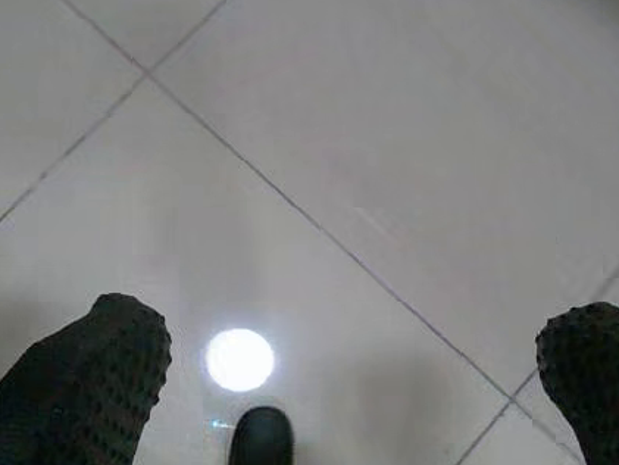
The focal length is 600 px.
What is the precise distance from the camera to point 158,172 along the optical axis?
0.70 metres

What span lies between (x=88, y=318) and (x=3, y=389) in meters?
0.02

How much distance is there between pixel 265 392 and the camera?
636 millimetres

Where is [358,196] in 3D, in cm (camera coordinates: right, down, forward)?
(5.7, -4.1, 69.2)

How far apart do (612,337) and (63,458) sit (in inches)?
2.93

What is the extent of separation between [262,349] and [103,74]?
0.38 metres

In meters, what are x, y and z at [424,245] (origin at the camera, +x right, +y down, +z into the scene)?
(0.133, 0.015, 0.682)

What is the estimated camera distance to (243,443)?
0.59m

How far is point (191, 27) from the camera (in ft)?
2.44

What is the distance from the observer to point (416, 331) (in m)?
0.66

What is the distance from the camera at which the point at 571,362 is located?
92 millimetres

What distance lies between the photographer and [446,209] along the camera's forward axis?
2.268 ft

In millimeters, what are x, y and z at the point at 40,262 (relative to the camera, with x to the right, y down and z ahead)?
(-308, 35, 682)

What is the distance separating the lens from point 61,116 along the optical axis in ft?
2.35

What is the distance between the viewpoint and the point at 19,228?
690 millimetres

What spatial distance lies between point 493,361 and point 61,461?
0.65 meters

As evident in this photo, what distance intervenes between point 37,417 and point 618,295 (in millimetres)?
728

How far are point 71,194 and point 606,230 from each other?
637mm
